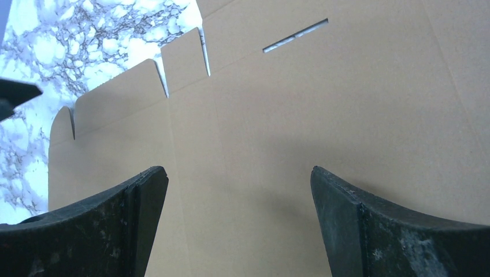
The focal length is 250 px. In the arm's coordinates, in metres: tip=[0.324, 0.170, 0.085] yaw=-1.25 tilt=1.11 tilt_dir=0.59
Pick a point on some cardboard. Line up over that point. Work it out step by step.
Cardboard: at (359, 102)
Where the gripper would land: (279, 174)
Offset right in the image: about 0.066 m
Offset up in the image: about 0.052 m
Image right, in the arm's axes = (cos(yaw), sin(yaw)) = (cos(-1.25), sin(-1.25)) = (0.315, -0.949)
Image up, in the arm's axes = (-sin(yaw), cos(yaw)) = (0.949, 0.315)
Move = offset right * image right + offset up * image up = 0.066 * (0.315, -0.949) + 0.052 * (0.949, 0.315) = (0.070, -0.046) m
Target = tip + move = (0.324, 0.170) + (0.070, -0.046) = (0.394, 0.124) m
Length of the move = sqrt(0.070^2 + (-0.046)^2) = 0.084 m
Lined up to begin with (within 0.02 m)? 0.084 >= 0.02, so no
